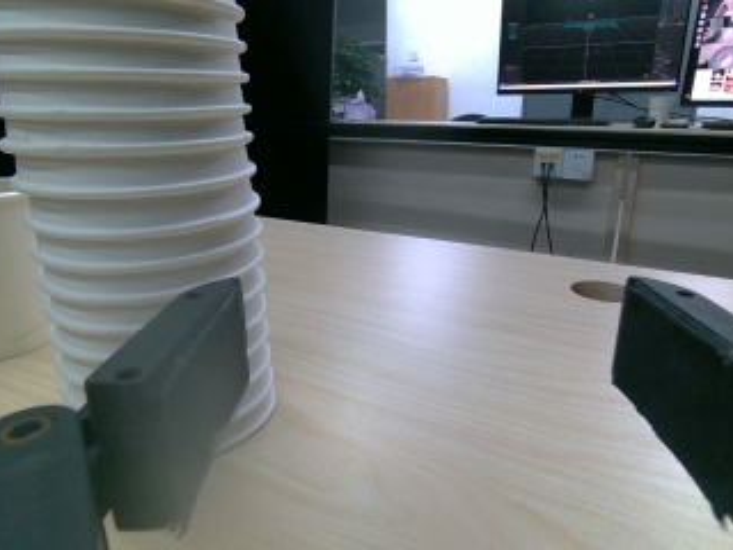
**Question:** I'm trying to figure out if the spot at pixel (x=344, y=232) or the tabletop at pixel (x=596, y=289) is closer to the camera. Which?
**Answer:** tabletop at pixel (x=596, y=289)

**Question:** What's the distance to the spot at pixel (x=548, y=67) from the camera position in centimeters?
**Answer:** 169.3

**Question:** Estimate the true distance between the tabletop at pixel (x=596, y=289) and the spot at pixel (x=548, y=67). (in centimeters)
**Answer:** 156.2

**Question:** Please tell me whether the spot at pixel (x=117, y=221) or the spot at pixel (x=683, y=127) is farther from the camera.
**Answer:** spot at pixel (x=683, y=127)

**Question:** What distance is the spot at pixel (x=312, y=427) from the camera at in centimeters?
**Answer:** 22.4

